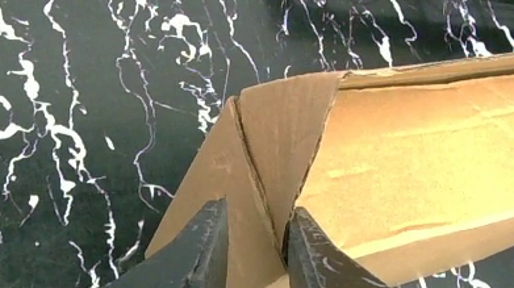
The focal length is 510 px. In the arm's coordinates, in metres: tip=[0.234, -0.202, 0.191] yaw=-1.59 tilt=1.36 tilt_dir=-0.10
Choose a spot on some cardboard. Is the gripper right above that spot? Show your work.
Cardboard: pixel (435, 166)
Spot straight below the gripper: (251, 224)
Error right in the image ≈ 0.072 m
Error up in the image ≈ 0.031 m
Image right, in the arm's axes = (cos(yaw), sin(yaw)) = (cos(-1.59), sin(-1.59)) = (-0.019, -1.000)
Image up, in the arm's axes = (-sin(yaw), cos(yaw)) = (1.000, -0.019)
Move = error right × image right + error up × image up = 0.072 × (-0.019, -1.000) + 0.031 × (1.000, -0.019) = (0.030, -0.073) m
Goal = tip + move = (0.234, -0.202) + (0.030, -0.073) = (0.264, -0.275) m
Length of the move = √(0.030² + (-0.073)²) = 0.079 m
Lined up (within 0.02 m)? 0.079 ≥ 0.02, so no
